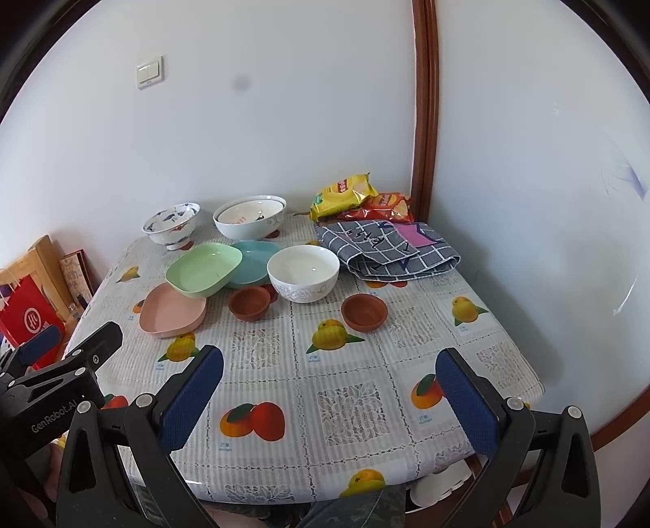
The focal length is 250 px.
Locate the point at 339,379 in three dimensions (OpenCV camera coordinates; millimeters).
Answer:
(12, 137, 314)

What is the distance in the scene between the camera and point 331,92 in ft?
1.88

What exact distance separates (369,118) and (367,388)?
2.327ft

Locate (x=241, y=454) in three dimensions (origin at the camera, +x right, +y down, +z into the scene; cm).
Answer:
(-10.4, 20.8, 22.7)

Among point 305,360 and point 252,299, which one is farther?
point 252,299

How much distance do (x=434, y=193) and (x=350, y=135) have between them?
0.32 metres

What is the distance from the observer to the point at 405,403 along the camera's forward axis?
282 mm

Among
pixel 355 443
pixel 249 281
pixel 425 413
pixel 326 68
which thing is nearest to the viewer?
pixel 355 443

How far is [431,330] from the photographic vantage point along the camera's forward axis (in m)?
0.38

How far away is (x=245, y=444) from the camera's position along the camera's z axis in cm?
23.8

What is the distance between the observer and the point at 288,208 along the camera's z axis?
75.3 centimetres

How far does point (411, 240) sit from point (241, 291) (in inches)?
14.43

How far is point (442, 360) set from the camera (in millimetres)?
104

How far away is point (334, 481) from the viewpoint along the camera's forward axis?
0.21m

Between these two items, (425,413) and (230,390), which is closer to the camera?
(425,413)

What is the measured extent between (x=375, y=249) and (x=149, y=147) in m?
0.72

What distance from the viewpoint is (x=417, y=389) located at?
0.973ft

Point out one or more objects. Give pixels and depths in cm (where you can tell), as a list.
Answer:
- folded checked cloth (390, 252): 50.7 cm
- white bowl (303, 272): 46.6 cm
- blue-patterned bowl (173, 223)
- pink plate (173, 313): 40.3 cm
- teal plate (254, 262): 52.6 cm
- green plate (203, 268): 45.6 cm
